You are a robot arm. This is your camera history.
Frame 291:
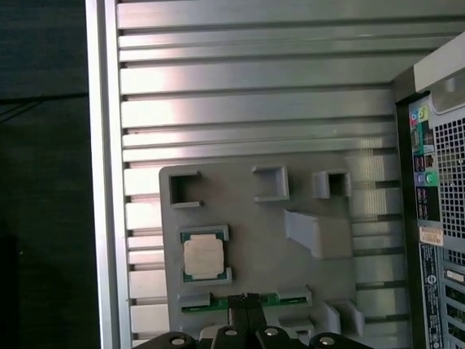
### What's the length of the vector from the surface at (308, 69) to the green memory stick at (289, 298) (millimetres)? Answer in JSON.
{"value_mm": 267}

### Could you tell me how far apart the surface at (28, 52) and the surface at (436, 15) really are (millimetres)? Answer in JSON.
{"value_mm": 1366}

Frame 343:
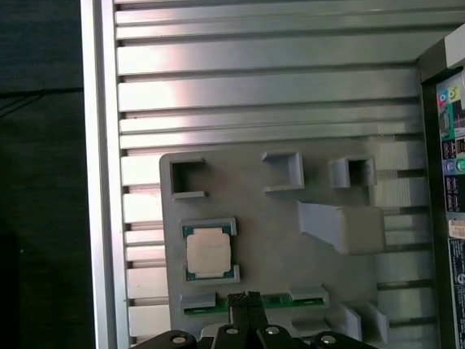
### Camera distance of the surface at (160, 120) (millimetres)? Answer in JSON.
{"value_mm": 348}

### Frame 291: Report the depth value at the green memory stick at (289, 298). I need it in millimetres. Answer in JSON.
{"value_mm": 351}

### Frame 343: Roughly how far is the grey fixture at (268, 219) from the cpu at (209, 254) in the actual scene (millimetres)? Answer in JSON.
{"value_mm": 71}

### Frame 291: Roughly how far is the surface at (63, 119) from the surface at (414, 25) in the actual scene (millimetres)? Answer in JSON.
{"value_mm": 1200}

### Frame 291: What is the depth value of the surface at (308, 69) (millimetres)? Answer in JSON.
{"value_mm": 392}

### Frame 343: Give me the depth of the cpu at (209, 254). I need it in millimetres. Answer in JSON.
{"value_mm": 319}

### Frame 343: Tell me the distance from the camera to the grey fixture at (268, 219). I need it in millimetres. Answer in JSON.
{"value_mm": 338}

